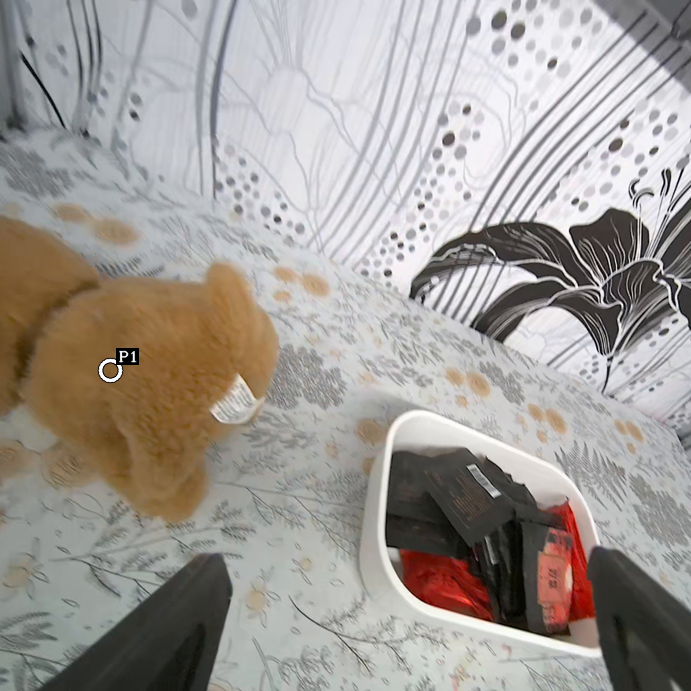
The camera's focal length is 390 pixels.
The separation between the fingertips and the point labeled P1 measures 21.3 cm.
